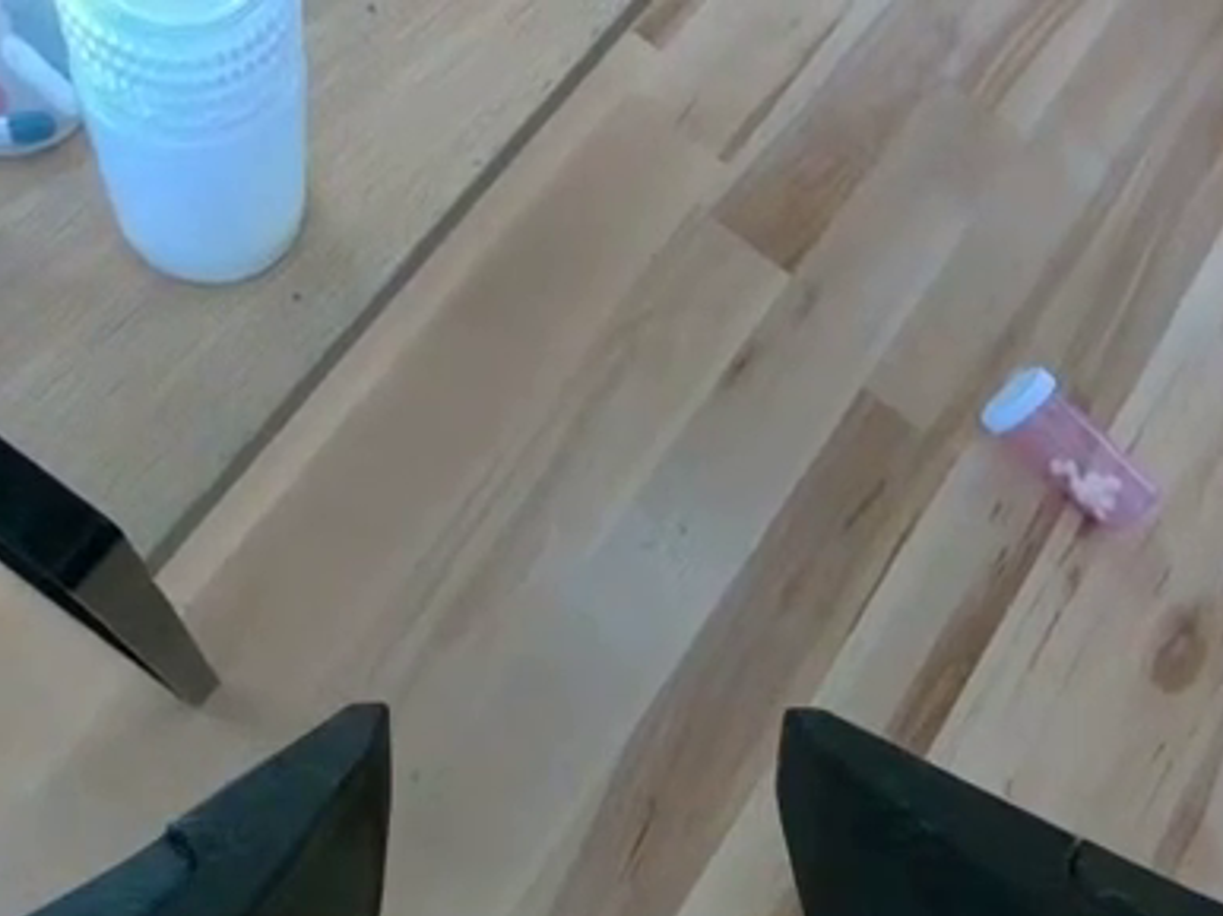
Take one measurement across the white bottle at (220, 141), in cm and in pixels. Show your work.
True span ≈ 3.1 cm
Edges: (93, 141), (305, 141)
Span in pixels = 305 - 93 = 212 px
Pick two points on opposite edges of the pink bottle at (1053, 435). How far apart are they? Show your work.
True span ≈ 7.3 cm
Edges: (1004, 386), (1138, 521)
Span in pixels = sqrt((1138 - 1004)^2 + (521 - 386)^2) = 190 px
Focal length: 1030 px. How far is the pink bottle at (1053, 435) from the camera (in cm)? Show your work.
Distance = focal length * true span / span in pixels = 1030 * 7.3 / 190 = 39.6 cm
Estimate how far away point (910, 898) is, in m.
0.079
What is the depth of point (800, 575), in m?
0.355
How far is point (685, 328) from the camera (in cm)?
36.6
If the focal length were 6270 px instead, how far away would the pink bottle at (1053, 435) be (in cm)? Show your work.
Distance = focal length * true span / span in pixels = 6270 * 7.3 / 190 = 240.9 cm
